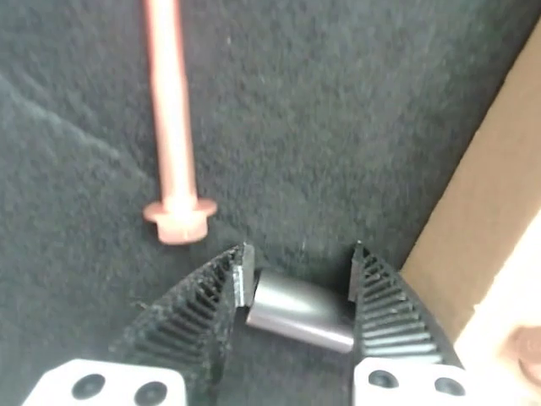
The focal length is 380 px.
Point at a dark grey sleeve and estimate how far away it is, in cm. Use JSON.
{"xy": [297, 312], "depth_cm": 13.0}
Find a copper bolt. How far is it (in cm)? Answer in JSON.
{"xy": [172, 119], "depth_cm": 12.4}
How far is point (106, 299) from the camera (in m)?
0.152
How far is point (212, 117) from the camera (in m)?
0.131
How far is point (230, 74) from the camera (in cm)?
12.8
